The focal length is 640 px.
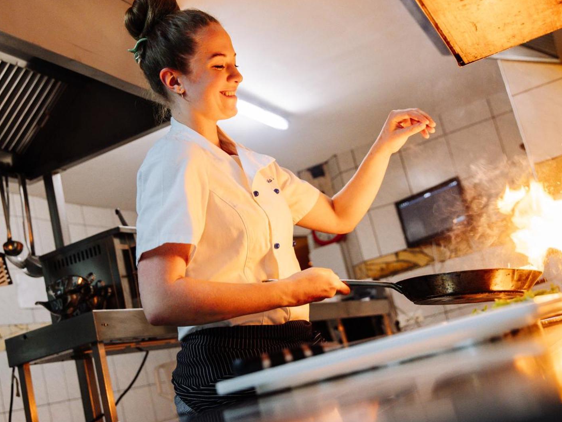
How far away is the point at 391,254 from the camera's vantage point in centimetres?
523

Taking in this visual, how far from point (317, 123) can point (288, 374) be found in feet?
14.1

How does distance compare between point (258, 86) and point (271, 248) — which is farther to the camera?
point (258, 86)

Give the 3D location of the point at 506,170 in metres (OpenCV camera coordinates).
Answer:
(1.68, -0.30, 4.83)

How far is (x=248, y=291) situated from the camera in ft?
2.94

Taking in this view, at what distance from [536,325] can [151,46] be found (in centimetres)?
91

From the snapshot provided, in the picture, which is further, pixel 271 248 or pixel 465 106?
pixel 465 106

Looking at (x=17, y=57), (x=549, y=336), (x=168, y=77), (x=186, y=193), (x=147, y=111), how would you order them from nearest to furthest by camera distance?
(x=549, y=336) → (x=186, y=193) → (x=168, y=77) → (x=17, y=57) → (x=147, y=111)

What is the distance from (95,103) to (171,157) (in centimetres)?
139

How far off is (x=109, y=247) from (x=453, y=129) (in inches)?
137

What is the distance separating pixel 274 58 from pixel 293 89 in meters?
0.48

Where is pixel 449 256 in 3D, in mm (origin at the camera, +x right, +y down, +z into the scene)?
(1292, 346, 4934)

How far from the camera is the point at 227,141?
4.02 feet

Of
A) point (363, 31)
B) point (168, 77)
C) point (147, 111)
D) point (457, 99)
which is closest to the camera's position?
point (168, 77)

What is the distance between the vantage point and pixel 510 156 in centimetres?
473

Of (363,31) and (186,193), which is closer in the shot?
(186,193)

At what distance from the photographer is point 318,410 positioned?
298 millimetres

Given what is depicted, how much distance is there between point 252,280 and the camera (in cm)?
103

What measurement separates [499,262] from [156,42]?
402 centimetres

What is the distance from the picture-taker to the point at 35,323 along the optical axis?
421cm

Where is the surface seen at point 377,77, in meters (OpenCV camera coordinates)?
(0.61, -0.84, 4.09)

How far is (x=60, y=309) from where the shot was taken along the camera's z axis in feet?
6.49

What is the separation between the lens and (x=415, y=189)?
510 centimetres
